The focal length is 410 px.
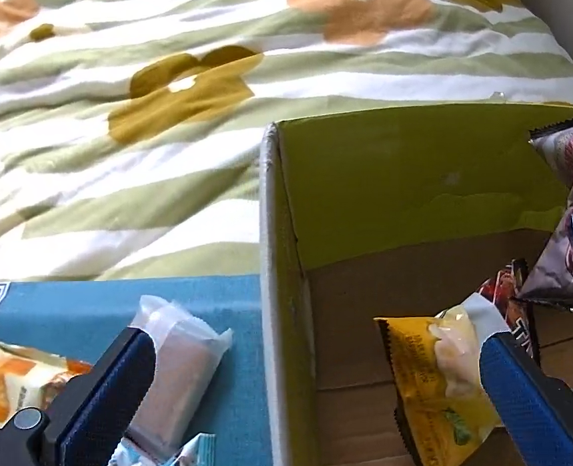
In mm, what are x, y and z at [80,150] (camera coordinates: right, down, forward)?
(-363, -140, 645)

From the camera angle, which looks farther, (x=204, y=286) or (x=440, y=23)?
(x=440, y=23)

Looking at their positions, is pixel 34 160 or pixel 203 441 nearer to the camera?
pixel 203 441

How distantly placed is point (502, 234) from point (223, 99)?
0.501 m

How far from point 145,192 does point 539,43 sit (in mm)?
840

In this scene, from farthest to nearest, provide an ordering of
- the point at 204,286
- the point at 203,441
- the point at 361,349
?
the point at 204,286, the point at 361,349, the point at 203,441

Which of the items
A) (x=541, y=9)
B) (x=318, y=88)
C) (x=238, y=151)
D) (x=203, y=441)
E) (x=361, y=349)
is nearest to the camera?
(x=203, y=441)

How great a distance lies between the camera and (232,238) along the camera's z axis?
1.696ft

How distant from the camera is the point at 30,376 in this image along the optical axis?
0.759ft

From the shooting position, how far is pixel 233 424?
26.3 cm

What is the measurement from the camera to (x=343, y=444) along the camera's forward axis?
0.240 metres

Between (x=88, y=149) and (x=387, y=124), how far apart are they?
0.583 m

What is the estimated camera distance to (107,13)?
81.3 cm

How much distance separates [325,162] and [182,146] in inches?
16.33

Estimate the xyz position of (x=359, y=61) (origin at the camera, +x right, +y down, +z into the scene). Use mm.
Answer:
(131, -315, 699)

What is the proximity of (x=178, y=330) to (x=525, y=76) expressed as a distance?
772 millimetres

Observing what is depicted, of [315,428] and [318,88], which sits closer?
[315,428]

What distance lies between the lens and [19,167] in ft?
2.108

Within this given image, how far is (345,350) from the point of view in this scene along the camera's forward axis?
0.270 meters

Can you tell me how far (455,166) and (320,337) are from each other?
149 millimetres

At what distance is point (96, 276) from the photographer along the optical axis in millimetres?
514

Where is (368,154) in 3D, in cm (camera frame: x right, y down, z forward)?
(5.0, -4.8, 24.4)

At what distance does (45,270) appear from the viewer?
0.526 m
